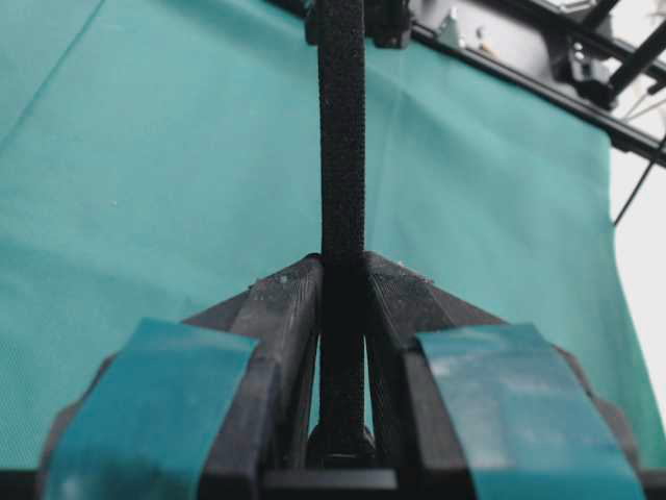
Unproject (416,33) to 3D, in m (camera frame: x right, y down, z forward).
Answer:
(0.096, -0.214, 0.670)

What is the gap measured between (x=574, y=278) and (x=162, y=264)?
1.114 feet

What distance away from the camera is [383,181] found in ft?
1.698

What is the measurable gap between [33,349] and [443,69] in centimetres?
47.6

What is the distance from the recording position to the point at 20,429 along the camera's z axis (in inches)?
12.06

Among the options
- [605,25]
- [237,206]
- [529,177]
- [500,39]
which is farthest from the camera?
[605,25]

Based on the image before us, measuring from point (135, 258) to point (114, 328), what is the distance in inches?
1.89

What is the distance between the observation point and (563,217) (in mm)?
590

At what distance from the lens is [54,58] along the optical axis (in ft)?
1.480

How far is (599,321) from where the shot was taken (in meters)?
0.525

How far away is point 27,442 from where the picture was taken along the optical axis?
304 millimetres

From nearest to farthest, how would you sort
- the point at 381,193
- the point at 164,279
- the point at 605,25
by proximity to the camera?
the point at 164,279 < the point at 381,193 < the point at 605,25

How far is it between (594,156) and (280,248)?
0.402 m

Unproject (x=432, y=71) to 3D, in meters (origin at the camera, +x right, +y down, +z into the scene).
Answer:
(0.108, -0.169, 0.644)

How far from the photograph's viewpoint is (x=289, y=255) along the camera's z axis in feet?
1.426

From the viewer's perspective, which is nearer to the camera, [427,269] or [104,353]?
[104,353]

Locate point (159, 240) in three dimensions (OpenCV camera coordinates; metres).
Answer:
(-0.098, -0.003, 0.400)

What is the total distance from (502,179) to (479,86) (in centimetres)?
12.7

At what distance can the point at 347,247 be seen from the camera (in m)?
0.151

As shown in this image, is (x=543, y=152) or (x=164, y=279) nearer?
(x=164, y=279)

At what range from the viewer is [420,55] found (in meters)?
0.653

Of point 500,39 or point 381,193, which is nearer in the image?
point 381,193

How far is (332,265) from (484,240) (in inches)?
15.54
